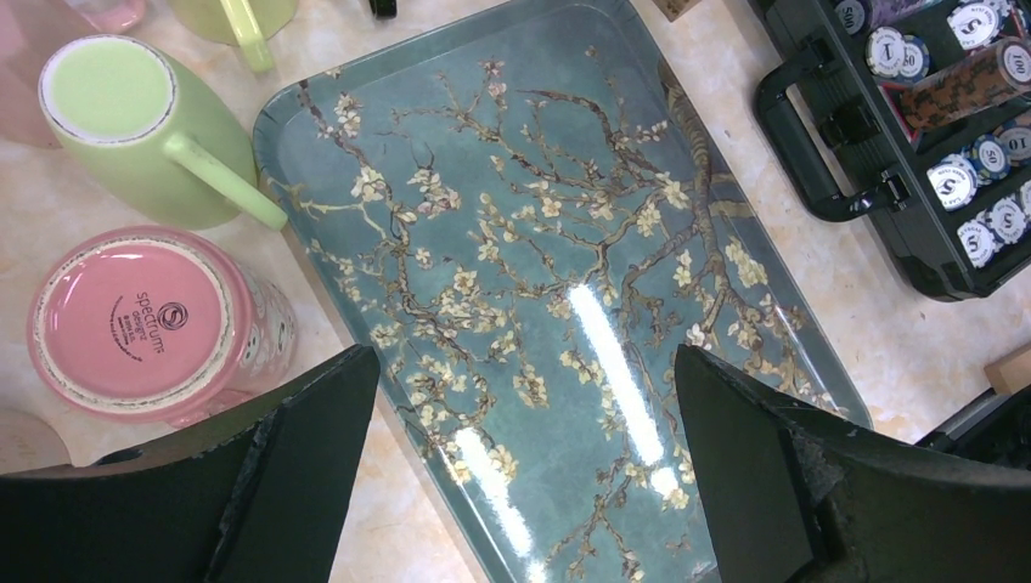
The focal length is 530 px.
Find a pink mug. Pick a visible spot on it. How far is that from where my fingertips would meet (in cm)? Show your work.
Where the fingertips would meet: pixel (524, 360), depth ≈ 14.9 cm
Pink mug: pixel (162, 328), depth ≈ 22.4 cm
Forward = object depth − fingertip depth = 22.4 − 14.9 = 7.5 cm
Right of the fingertips ≈ -15.5 cm
Down from the fingertips ≈ -0.3 cm
Total distance = √(forward² + right² + down²) = √(7.5² + (-15.5)² + (-0.3)²) = 17.2 cm
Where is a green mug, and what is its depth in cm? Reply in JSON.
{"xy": [145, 124], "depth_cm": 24.5}
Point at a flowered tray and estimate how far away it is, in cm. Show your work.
Position in the image: (495, 173)
Edge pixels: (387, 393), (740, 193)
Size in the image = √((740 − 387)² + (393 − 193)²) = 406 px
Actual size ≈ 30.6 cm
Depth = focal length × actual size / size in the image = 530 × 30.6 / 406 = 39.9 cm
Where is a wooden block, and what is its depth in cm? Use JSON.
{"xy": [1007, 373], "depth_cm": 45.2}
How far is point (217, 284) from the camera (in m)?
0.228
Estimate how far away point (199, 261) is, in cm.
22.7
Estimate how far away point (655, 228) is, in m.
0.403
